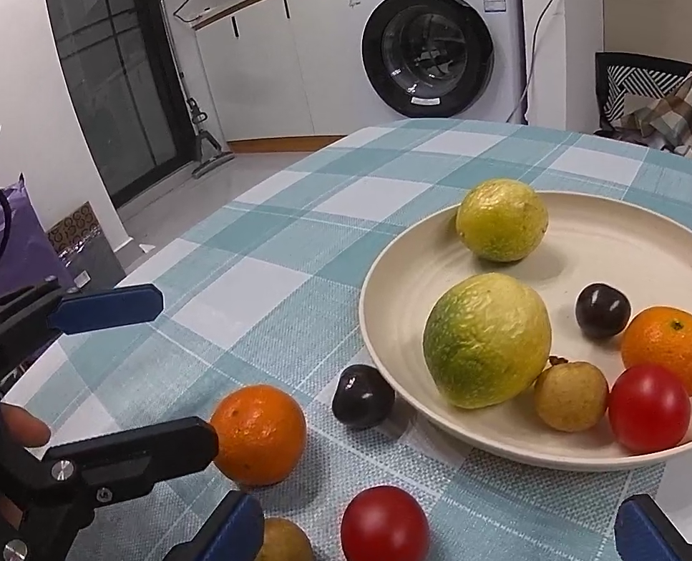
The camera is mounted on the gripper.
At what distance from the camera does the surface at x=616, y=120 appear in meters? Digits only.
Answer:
1.48
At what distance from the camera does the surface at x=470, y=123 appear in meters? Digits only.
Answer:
0.52
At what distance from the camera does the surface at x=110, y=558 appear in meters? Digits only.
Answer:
0.15
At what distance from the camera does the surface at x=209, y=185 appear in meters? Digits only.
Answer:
2.23
